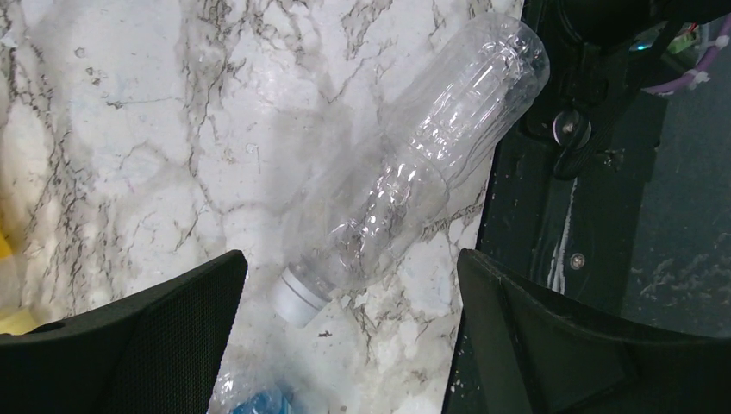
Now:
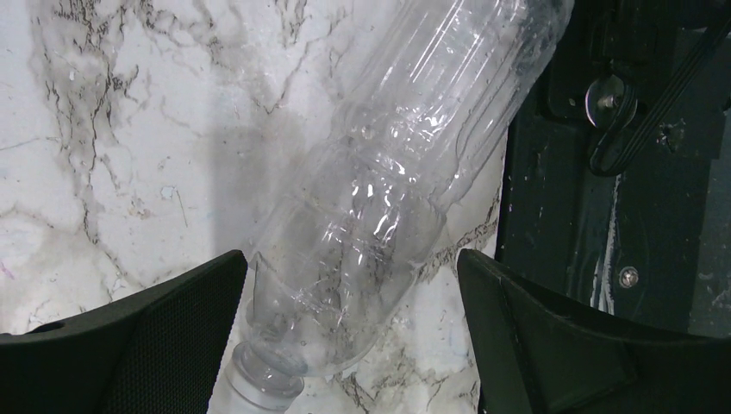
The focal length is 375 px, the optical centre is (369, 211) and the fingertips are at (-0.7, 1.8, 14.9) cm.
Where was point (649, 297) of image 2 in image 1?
[592, 280]
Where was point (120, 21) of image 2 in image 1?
[239, 28]
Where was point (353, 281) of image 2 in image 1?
[371, 234]
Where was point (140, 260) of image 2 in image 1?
[222, 193]
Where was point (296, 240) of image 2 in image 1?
[338, 197]
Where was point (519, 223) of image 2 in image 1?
[498, 209]
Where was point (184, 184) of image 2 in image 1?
[262, 143]
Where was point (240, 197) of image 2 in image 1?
[300, 159]
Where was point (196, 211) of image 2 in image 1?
[268, 164]
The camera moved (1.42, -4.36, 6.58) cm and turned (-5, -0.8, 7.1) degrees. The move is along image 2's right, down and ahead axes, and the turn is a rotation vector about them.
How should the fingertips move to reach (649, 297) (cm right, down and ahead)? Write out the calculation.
Same point in image 1: (592, 280)
Lens distortion: small
Corrected for the turn = (592, 280) rotated by (5, 0.8, -7.1) degrees = (602, 219)
Disparity in y = 219 - 297 = -78 px
Pixels from centre = 219 - 211 = 8 px
Depth = (focal length * move down - pixels from centre * move ahead) / disparity = (375 * (-4.36) - 8 * 6.58) / (-78) = (-1635 - 52.64) / (-78) = -1687.64 / (-78) = 21.6 cm
Right of the camera ~ 16.4 cm
Down from the camera ~ 5.1 cm
From the fingertips = (right, down, depth) - fingertips = (16.4, 5.1, 21.6) - (-0.7, 1.8, 14.9) = (17.1, 3.3, 6.7) cm
Between the fingers? no
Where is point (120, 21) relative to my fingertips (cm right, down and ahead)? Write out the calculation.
Same point in image 1: (239, 28)
Lens distortion: small
Corrected for the turn = (239, 28) rotated by (5, 0.8, -7.1) degrees = (214, 5)
Disparity in x = 214 - 120 = 94 px
Pixels from centre = 214 - 369 = -155 px
Depth = (focal length * move right - pixels from centre * move ahead) / disparity = (375 * 1.42 - (-155) * 6.58) / 94 = (532.5 - (-1019.9)) / 94 = 1552.4 / 94 = 16.5 cm
Right of the camera ~ -11.1 cm
Down from the camera ~ -8.5 cm
From the fingertips = (right, down, depth) - fingertips = (-11.1, -8.5, 16.5) - (-0.7, 1.8, 14.9) = (-10.4, -10.3, 1.6) cm
Between the fingers? no
